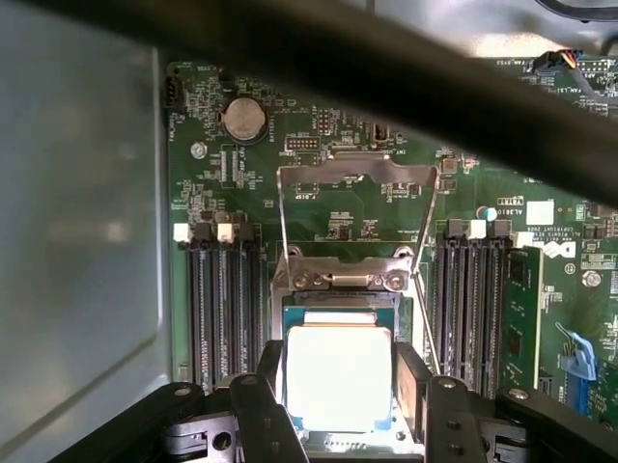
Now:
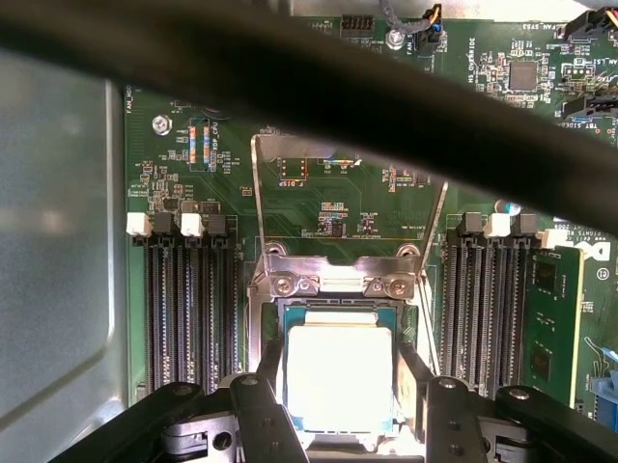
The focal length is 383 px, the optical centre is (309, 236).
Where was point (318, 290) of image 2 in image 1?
[329, 285]
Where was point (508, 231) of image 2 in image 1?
[484, 234]
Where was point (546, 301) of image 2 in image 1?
[517, 292]
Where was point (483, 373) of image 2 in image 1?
[468, 353]
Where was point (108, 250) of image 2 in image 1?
[157, 254]
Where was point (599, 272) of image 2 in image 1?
[566, 267]
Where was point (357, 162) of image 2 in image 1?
[360, 178]
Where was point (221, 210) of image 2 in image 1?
[248, 220]
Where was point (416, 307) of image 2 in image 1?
[411, 298]
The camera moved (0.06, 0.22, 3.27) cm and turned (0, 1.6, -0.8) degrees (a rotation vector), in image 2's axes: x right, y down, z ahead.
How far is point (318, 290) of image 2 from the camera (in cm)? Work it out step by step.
Match in image 1: (329, 285)
Lens distortion: small
Corrected for the turn = (329, 285) rotated by (0, -1.6, 0.8) degrees = (318, 285)
Parallax in y = 285 - 290 = -5 px, too small to triangulate
Estimated depth ≈ 16.0 cm
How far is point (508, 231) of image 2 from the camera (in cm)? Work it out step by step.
Match in image 1: (484, 234)
Lens distortion: small
Corrected for the turn = (484, 234) rotated by (0, -1.6, 0.8) degrees = (471, 236)
Parallax in x = 471 - 508 = -37 px
Pixels from centre = 471 - 309 = 162 px
Depth = (focal length × move right - pixels from centre × move ahead) / parallax = (383 × 0.06 - 162 × 3.27) / (-37) = (22.98 - 529.74) / (-37) = -506.76 / (-37) = 13.7 cm
